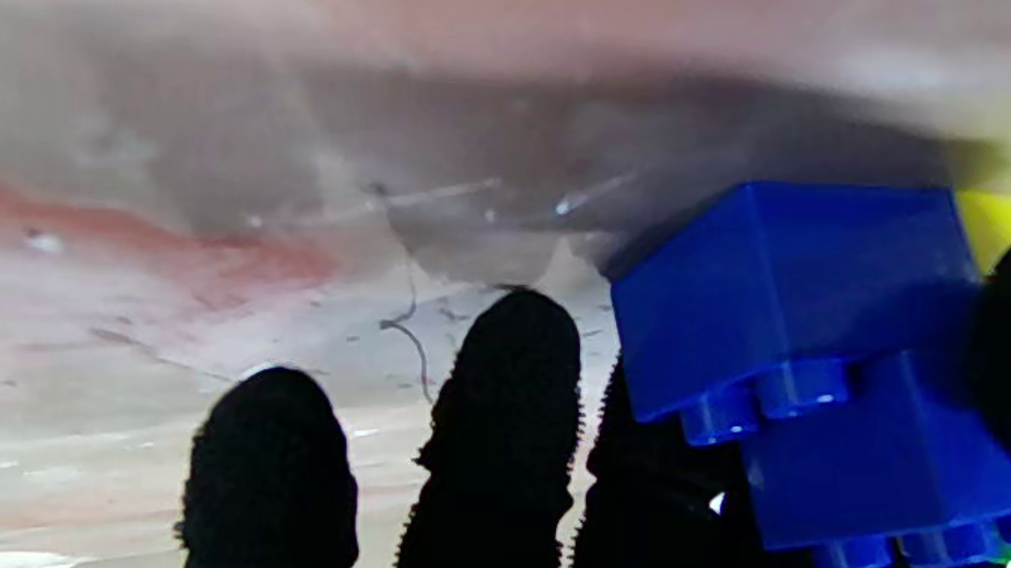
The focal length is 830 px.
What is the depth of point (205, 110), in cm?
5.9
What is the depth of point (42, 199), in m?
0.067
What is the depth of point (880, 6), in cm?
6.1
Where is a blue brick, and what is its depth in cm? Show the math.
Position in the image: (796, 282)
Endpoints: (750, 183), (889, 564)
Size in pixels = √((889 − 750)² + (564 − 183)²) = 406 px
Real size ≈ 4.3 cm
Distance = focal length × real size / size in pixels = 830 × 4.3 / 406 = 8.8 cm
